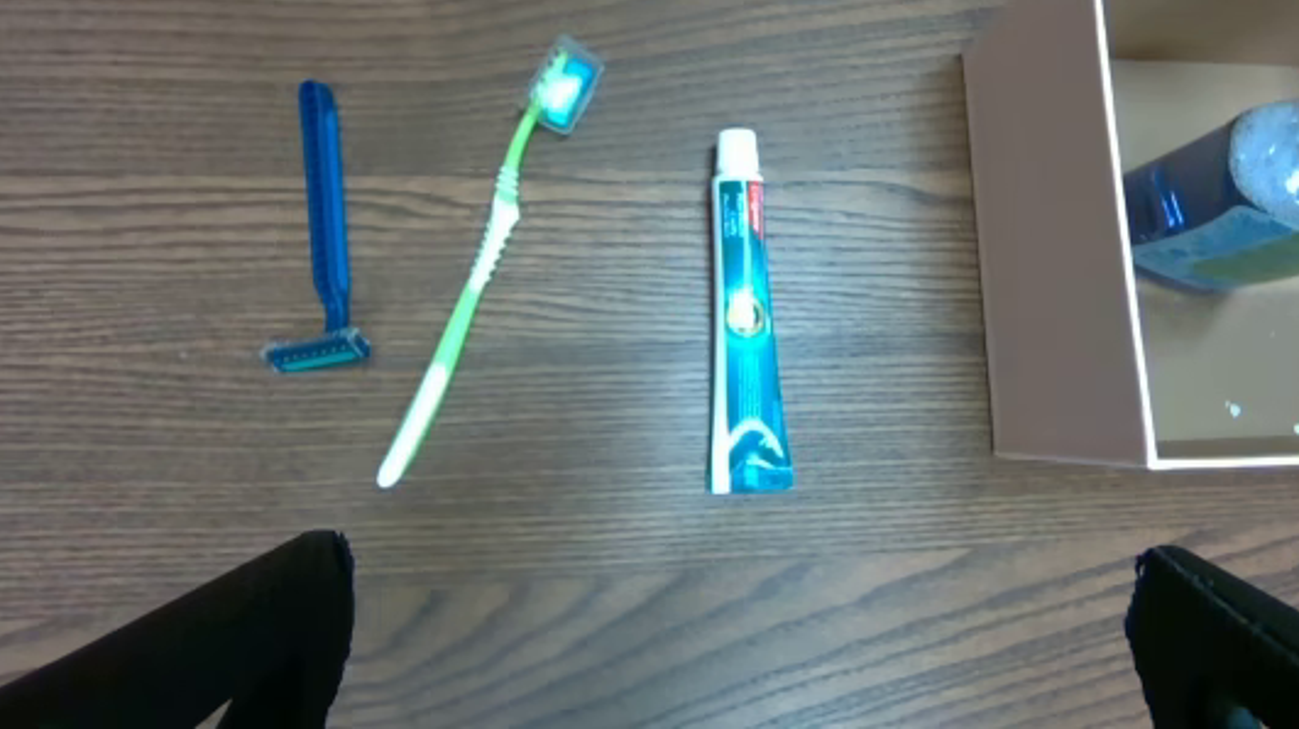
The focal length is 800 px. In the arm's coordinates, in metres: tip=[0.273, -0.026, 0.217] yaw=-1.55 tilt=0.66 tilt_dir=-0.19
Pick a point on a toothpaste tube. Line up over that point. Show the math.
Toothpaste tube: pixel (752, 461)
Spot straight below the gripper: (653, 478)
Gap right in the image ≈ 0.037 m
Gap up in the image ≈ 0.007 m
Image right, in the arm's axes = (cos(yaw), sin(yaw)) = (cos(-1.55), sin(-1.55)) = (0.021, -1.000)
Image up, in the arm's axes = (-sin(yaw), cos(yaw)) = (1.000, 0.021)
Move = gap right × image right + gap up × image up = 0.037 × (0.021, -1.000) + 0.007 × (1.000, 0.021) = (0.008, -0.037) m
New position = tip + move = (0.273, -0.026) + (0.008, -0.037) = (0.281, -0.063) m
Distance to move = √(0.008² + (-0.037)²) = 0.038 m
Lined up before moving (within 0.02 m)? 0.038 ≥ 0.02, so no
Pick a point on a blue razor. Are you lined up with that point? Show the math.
Blue razor: pixel (338, 348)
Spot straight below the gripper: (653, 478)
Gap right in the image ≈ -0.118 m
Gap up in the image ≈ 0.046 m
Image right, in the arm's axes = (cos(yaw), sin(yaw)) = (cos(-1.55), sin(-1.55)) = (0.021, -1.000)
Image up, in the arm's axes = (-sin(yaw), cos(yaw)) = (1.000, 0.021)
Move = gap right × image right + gap up × image up = -0.118 × (0.021, -1.000) + 0.046 × (1.000, 0.021) = (0.044, 0.119) m
New position = tip + move = (0.273, -0.026) + (0.044, 0.119) = (0.317, 0.093) m
Distance to move = √(0.044² + 0.119²) = 0.127 m
Lined up (within 0.02 m)? 0.127 ≥ 0.02, so no
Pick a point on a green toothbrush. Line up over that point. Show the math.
Green toothbrush: pixel (573, 69)
Spot straight below the gripper: (653, 478)
Gap right in the image ≈ -0.038 m
Gap up in the image ≈ 0.164 m
Image right, in the arm's axes = (cos(yaw), sin(yaw)) = (cos(-1.55), sin(-1.55)) = (0.021, -1.000)
Image up, in the arm's axes = (-sin(yaw), cos(yaw)) = (1.000, 0.021)
Move = gap right × image right + gap up × image up = -0.038 × (0.021, -1.000) + 0.164 × (1.000, 0.021) = (0.163, 0.041) m
New position = tip + move = (0.273, -0.026) + (0.163, 0.041) = (0.436, 0.015) m
Distance to move = √(0.163² + 0.041²) = 0.168 m
Lined up before moving (within 0.02 m)? 0.168 ≥ 0.02, so no
